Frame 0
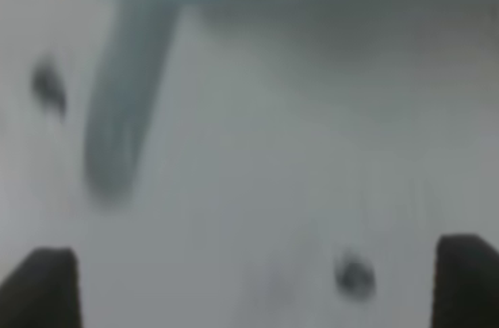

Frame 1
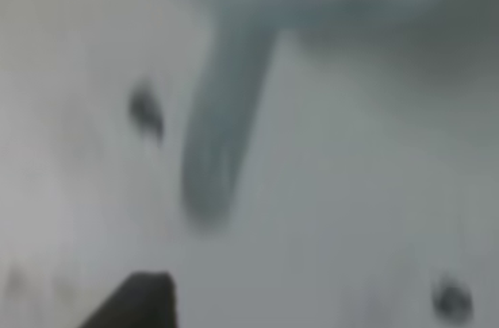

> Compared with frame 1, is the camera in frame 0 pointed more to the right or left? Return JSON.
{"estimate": "right"}
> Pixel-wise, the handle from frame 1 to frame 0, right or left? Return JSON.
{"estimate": "left"}
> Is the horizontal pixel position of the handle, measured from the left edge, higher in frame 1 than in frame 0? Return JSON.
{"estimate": "yes"}
